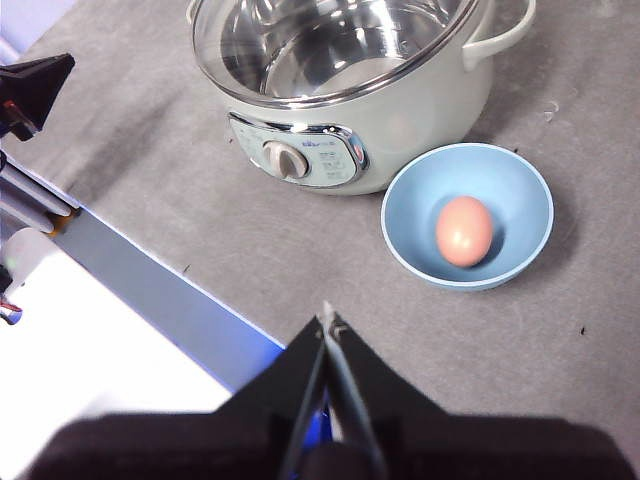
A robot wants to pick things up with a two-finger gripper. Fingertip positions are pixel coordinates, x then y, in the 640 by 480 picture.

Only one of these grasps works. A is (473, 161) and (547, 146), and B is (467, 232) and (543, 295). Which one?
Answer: B

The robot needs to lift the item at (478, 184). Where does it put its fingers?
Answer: [[474, 229], [562, 225]]

